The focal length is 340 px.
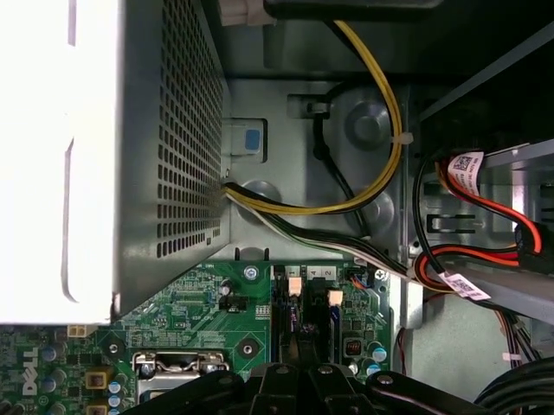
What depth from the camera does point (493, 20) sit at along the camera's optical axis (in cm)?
13.0

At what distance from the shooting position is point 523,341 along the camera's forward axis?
15.9cm

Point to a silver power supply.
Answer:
(130, 156)

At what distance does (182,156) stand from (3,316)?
5.4cm

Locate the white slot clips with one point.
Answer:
(294, 284)

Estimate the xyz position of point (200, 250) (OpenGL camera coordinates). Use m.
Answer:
(-0.027, -0.014, -0.119)

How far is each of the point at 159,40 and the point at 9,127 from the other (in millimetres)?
35

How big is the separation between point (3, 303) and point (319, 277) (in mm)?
160

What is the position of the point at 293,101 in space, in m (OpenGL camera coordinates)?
(0.010, 0.067, -0.208)

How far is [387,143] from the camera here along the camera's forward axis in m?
0.21

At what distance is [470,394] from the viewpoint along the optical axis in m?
0.21

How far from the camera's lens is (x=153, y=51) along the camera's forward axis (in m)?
0.07

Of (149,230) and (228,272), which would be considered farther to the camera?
(228,272)

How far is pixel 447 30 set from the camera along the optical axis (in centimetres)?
14.0

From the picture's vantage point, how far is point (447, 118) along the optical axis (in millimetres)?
171

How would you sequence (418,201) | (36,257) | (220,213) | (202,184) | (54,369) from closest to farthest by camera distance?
(36,257) < (202,184) < (418,201) < (220,213) < (54,369)

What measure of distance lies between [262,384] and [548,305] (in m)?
0.09

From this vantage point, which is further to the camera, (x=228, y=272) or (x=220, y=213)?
(x=228, y=272)

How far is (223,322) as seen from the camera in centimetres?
19.4
